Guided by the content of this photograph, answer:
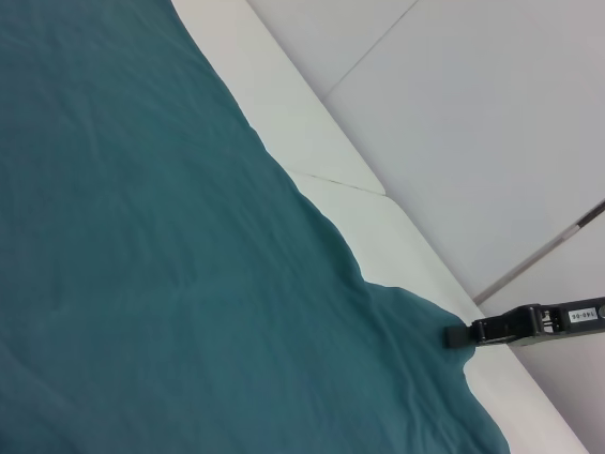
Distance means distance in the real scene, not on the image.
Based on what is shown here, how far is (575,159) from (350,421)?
0.507 metres

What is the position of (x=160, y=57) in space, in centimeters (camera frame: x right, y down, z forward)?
(-13.4, -16.0, 61.8)

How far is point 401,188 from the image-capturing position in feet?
2.997

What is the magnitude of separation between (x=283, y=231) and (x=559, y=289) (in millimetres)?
419

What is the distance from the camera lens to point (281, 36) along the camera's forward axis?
3.380 feet

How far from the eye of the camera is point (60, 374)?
28.5cm

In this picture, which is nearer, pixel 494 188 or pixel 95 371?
pixel 95 371

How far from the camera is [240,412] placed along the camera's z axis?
0.357 metres

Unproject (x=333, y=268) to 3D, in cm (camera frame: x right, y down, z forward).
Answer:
(2.7, 3.6, 56.8)

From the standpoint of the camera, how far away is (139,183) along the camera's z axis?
440mm

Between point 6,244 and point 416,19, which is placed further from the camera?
point 416,19

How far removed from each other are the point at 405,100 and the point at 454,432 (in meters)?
0.515

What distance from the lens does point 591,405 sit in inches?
31.00

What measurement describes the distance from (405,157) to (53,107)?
1.874 feet

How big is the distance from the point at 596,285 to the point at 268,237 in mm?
456

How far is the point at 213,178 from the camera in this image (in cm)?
52.9

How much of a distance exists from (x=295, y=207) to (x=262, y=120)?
0.527 ft

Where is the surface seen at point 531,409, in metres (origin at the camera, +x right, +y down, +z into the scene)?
(0.252, 0.201, 0.725)

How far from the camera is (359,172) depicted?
873 millimetres

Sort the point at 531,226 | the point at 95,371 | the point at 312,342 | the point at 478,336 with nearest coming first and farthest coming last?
the point at 95,371 → the point at 312,342 → the point at 478,336 → the point at 531,226

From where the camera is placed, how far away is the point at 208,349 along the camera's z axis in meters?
0.373

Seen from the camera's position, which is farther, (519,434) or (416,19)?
(416,19)

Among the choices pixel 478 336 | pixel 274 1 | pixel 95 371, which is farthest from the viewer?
pixel 274 1
